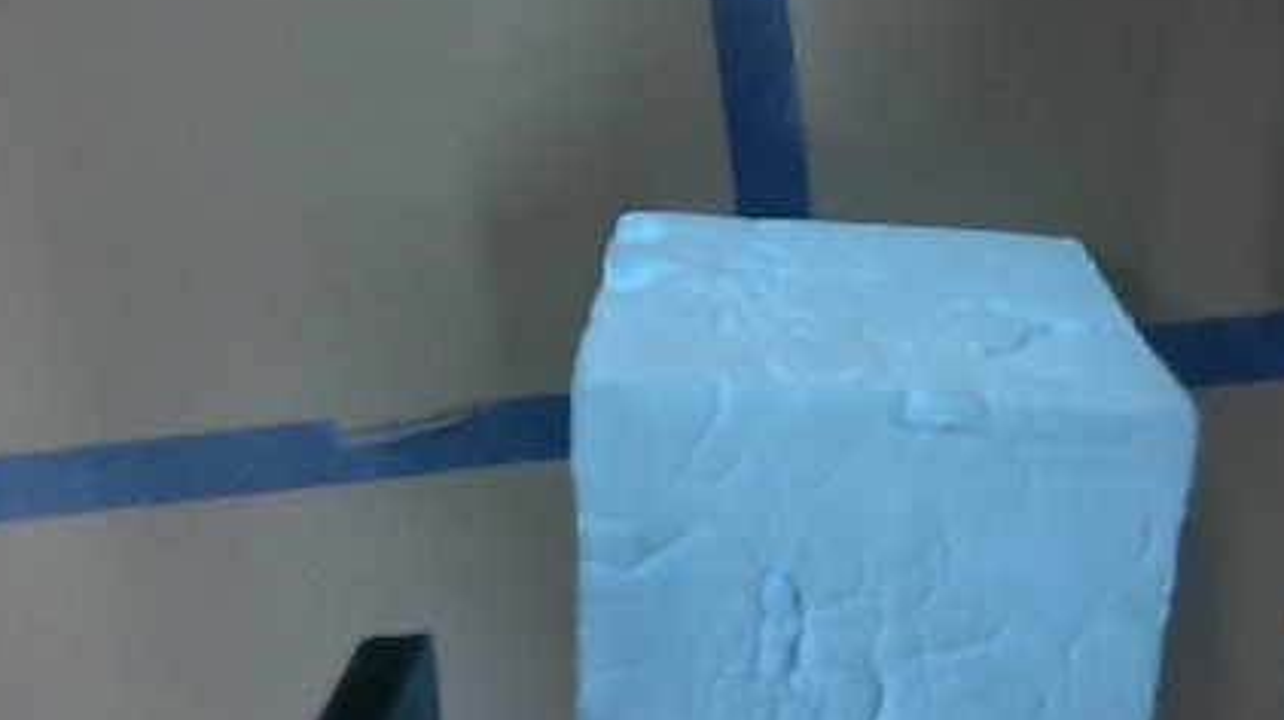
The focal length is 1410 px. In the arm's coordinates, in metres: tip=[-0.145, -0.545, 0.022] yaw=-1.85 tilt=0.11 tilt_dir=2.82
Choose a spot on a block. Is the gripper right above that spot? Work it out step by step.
Block: at (879, 459)
Going straight down, the gripper lands at: (859, 659)
Offset right in the image ≈ 0.001 m
Offset up in the image ≈ 0.034 m
Image right, in the arm's axes = (cos(yaw), sin(yaw)) = (cos(-1.85), sin(-1.85)) = (-0.276, -0.961)
Image up, in the arm's axes = (-sin(yaw), cos(yaw)) = (0.961, -0.276)
Move = offset right * image right + offset up * image up = 0.001 * (-0.276, -0.961) + 0.034 * (0.961, -0.276) = (0.032, -0.010) m
New position = tip + move = (-0.145, -0.545) + (0.032, -0.010) = (-0.113, -0.555) m
Distance to move = sqrt(0.032^2 + (-0.010)^2) = 0.034 m
Lined up (within 0.02 m)? 0.034 >= 0.02, so no
